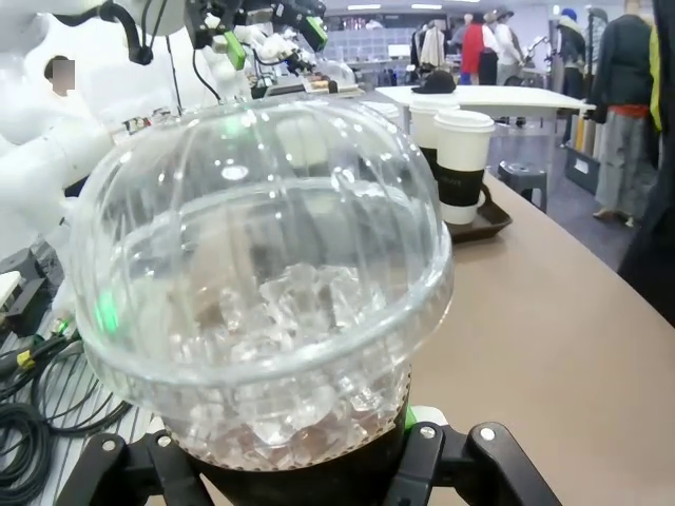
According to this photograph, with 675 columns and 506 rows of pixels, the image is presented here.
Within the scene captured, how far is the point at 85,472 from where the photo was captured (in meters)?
0.075

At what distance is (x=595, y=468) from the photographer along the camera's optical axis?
9.06 inches

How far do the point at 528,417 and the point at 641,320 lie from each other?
0.221 meters

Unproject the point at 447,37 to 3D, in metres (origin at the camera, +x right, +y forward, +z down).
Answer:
(1.907, 5.686, -3.935)

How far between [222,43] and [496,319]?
0.401 m

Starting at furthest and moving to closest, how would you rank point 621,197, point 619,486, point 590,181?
point 590,181 > point 621,197 > point 619,486

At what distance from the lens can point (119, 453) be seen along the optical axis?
8.6cm

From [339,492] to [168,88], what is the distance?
2491 millimetres

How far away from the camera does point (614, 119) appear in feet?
6.669

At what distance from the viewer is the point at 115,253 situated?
3.03 inches

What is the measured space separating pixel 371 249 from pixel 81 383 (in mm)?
681

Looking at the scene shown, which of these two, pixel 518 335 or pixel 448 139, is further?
pixel 448 139

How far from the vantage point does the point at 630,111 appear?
188.9 cm

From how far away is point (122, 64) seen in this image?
5.852 ft

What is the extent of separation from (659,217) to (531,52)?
17.520ft

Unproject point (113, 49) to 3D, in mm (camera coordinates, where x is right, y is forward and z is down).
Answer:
(-1468, 1912, -1397)

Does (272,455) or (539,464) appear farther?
(539,464)

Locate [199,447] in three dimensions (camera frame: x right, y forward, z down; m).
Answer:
(-0.034, 0.083, 0.046)

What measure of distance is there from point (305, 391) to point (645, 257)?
58.2 centimetres

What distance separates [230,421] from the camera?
75 mm

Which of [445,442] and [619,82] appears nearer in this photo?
[445,442]

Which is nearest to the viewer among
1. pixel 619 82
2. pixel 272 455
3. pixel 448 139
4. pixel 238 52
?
pixel 272 455

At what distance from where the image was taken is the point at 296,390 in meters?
0.074
